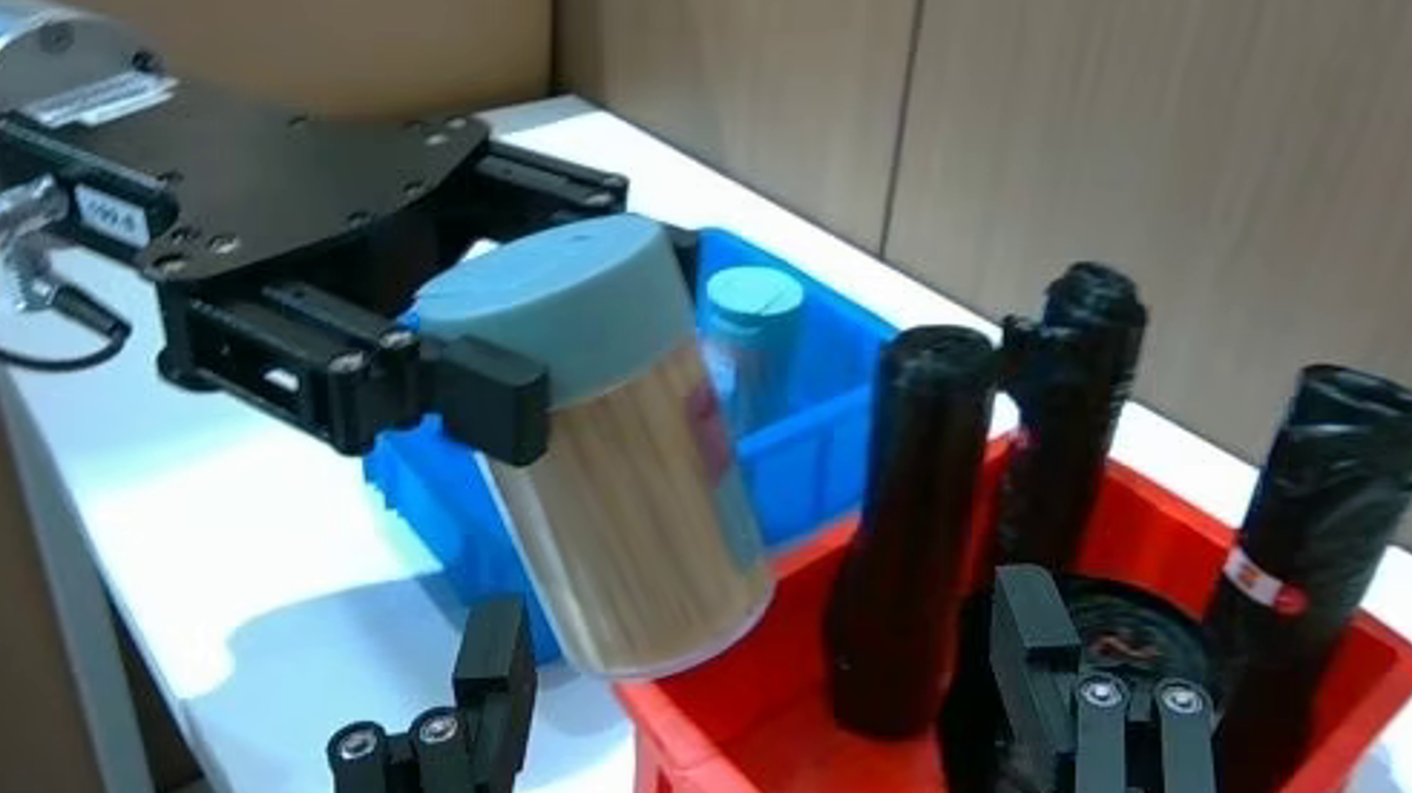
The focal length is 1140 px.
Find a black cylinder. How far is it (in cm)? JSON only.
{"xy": [892, 604], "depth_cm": 40.1}
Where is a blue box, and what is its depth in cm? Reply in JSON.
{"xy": [803, 461], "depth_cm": 50.3}
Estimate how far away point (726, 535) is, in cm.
21.9
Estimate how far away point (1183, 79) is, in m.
0.58
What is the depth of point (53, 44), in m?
0.26
